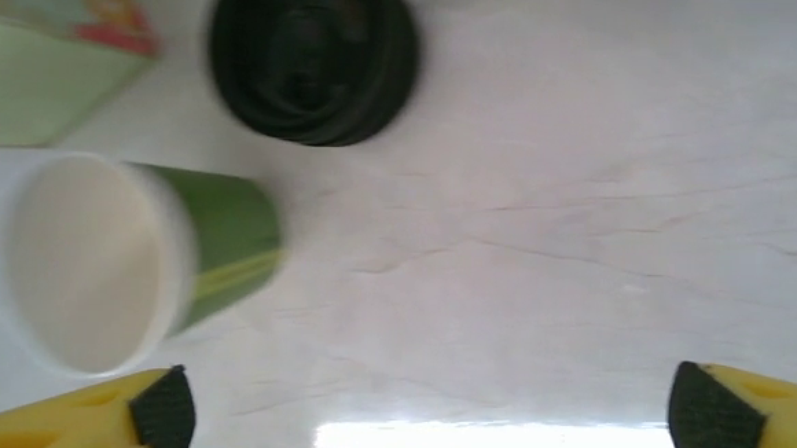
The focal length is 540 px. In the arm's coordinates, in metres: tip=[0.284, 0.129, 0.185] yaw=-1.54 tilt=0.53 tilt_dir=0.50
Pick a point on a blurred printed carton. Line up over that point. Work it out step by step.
Blurred printed carton: pixel (50, 32)
Spot straight below the gripper: (521, 264)
Gap right in the image: about -0.220 m
Gap up in the image: about 0.118 m
Image right, in the arm's axes = (cos(yaw), sin(yaw)) = (cos(-1.54), sin(-1.54)) = (0.031, -1.000)
Image up, in the arm's axes = (-sin(yaw), cos(yaw)) = (1.000, 0.031)
Move = gap right * image right + gap up * image up = -0.220 * (0.031, -1.000) + 0.118 * (1.000, 0.031) = (0.111, 0.224) m
Target = tip + move = (0.284, 0.129) + (0.111, 0.224) = (0.395, 0.353) m
Length of the move = sqrt(0.111^2 + 0.224^2) = 0.250 m
Already lined up (within 0.02 m)? 0.250 >= 0.02, so no
